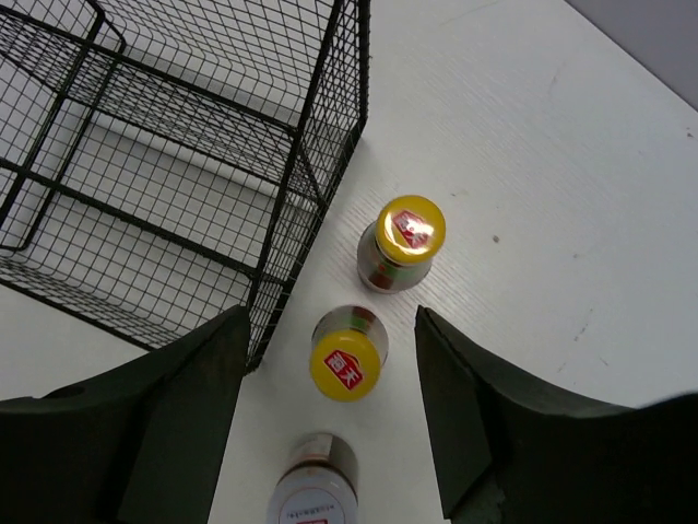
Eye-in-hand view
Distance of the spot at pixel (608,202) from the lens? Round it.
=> 15 in
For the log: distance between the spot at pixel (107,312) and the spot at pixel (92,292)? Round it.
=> 3 in
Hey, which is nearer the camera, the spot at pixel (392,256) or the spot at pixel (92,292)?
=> the spot at pixel (392,256)
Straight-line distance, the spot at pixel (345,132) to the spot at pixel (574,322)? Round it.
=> 10 in
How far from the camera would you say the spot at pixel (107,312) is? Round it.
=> 13 in
